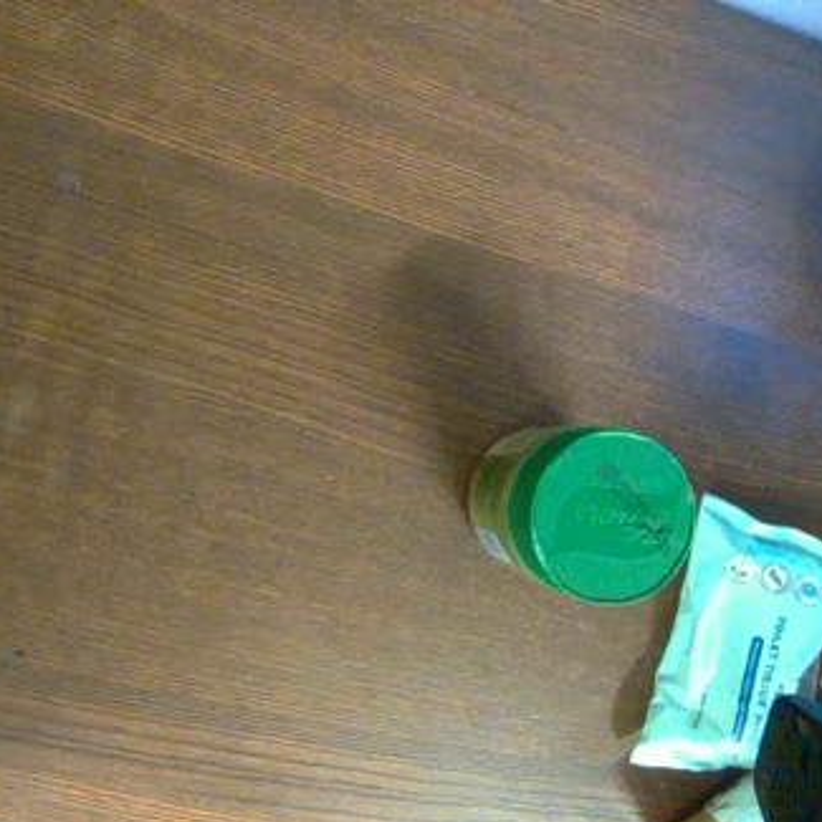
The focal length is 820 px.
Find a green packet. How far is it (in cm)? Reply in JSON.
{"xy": [770, 585], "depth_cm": 37.7}
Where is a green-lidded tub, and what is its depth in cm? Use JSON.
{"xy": [577, 489], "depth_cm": 29.7}
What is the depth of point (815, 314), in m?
0.407
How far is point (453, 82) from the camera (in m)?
0.377
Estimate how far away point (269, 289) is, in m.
0.367
